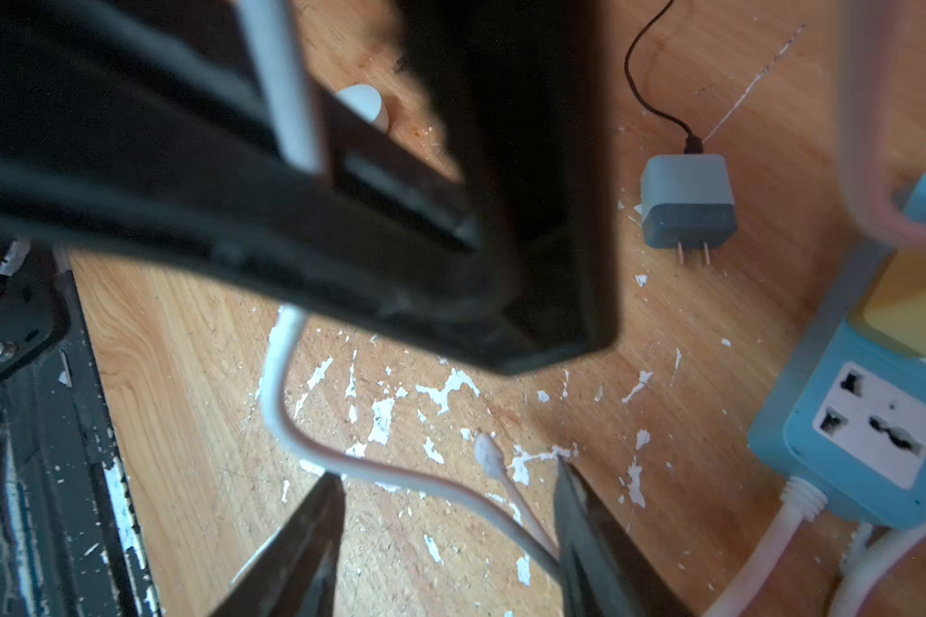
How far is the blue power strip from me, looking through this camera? roughly 153 mm
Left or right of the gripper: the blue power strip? right
